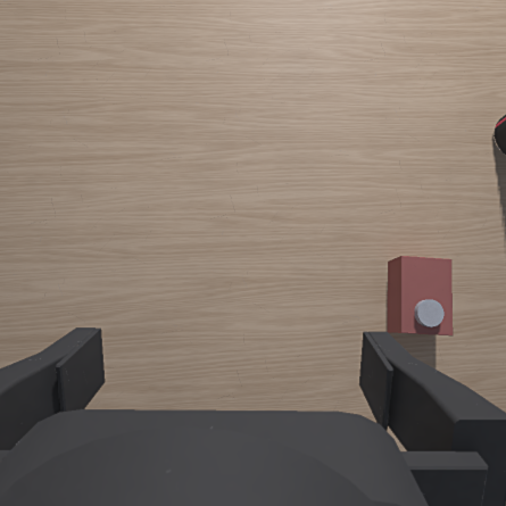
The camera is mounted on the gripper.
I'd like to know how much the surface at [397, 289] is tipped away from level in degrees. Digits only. 88
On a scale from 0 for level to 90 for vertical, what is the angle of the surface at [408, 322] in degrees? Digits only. 1
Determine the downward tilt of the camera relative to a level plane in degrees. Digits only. 80
